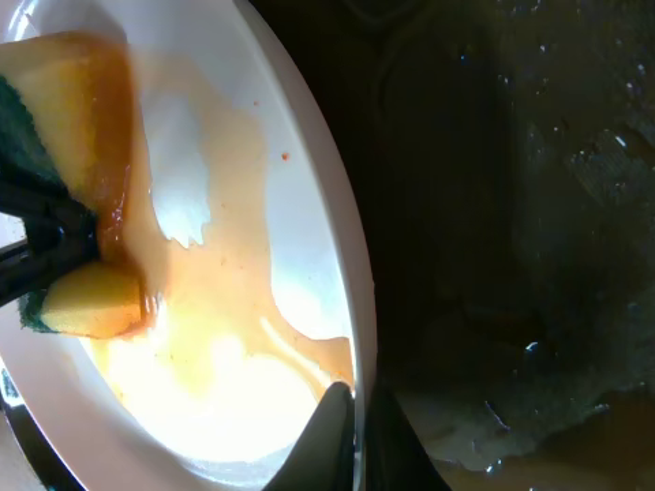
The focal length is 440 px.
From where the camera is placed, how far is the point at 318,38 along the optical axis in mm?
92

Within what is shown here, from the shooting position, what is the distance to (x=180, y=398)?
15.9cm

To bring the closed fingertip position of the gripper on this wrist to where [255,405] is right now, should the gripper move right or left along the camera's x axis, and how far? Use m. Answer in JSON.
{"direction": "left", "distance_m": 0.028}

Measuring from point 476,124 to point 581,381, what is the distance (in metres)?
0.051

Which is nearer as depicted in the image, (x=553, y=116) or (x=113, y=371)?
(x=553, y=116)

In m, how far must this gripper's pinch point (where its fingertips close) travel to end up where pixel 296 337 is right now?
0.026

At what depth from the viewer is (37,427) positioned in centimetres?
21.6

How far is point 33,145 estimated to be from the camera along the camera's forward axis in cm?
12.8

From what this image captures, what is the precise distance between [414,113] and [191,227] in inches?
2.86

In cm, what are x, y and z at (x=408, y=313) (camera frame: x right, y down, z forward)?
(1.8, 1.5, 9.6)

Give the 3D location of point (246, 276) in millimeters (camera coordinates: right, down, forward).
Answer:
(-21, 8, 119)

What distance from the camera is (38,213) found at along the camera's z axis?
132 mm

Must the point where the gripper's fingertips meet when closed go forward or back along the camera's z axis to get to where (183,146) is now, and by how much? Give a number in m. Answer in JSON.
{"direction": "forward", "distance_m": 0.026}

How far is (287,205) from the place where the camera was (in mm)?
103

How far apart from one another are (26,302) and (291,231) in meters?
0.095

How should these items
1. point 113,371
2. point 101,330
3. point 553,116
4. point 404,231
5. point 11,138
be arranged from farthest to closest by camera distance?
1. point 113,371
2. point 101,330
3. point 11,138
4. point 404,231
5. point 553,116

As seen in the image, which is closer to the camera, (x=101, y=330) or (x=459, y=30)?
(x=459, y=30)

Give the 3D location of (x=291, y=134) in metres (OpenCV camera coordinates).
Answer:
(-0.008, -0.024, 0.096)

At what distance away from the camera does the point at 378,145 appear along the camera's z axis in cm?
9.0

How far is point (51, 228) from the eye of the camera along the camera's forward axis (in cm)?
13.9

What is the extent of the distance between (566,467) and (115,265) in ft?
0.453

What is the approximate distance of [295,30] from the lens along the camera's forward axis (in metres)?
0.095

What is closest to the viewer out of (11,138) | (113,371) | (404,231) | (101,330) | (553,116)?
(553,116)

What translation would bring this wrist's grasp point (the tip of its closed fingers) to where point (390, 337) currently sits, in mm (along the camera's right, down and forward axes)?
(8, -14, 5)

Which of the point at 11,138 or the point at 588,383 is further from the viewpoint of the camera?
the point at 11,138

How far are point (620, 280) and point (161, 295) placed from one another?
12.7 centimetres

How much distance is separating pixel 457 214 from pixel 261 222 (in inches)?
1.92
